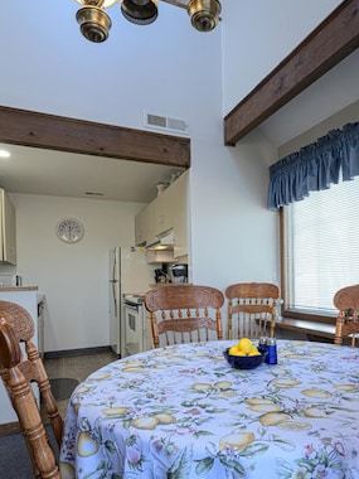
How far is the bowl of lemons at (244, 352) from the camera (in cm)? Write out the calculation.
Opposite edges: (223, 353), (265, 353)
Physical span: about 14.8 cm
Span in the image = 265 - 223 = 42 px
Focal length: about 330 px
Depth = focal length * physical span / span in the image = 330 * 14.8 / 42 = 116.3 cm
